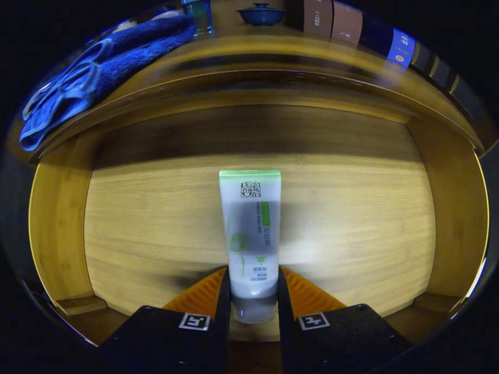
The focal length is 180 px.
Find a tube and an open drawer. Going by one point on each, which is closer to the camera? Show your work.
Tube: at (250, 238), depth ≈ 11.4 cm
Open drawer: at (349, 216), depth ≈ 15.5 cm
Depths: 11.4 < 15.5
Answer: tube
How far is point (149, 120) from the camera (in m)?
0.19
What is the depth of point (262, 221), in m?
0.11
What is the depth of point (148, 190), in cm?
16.9
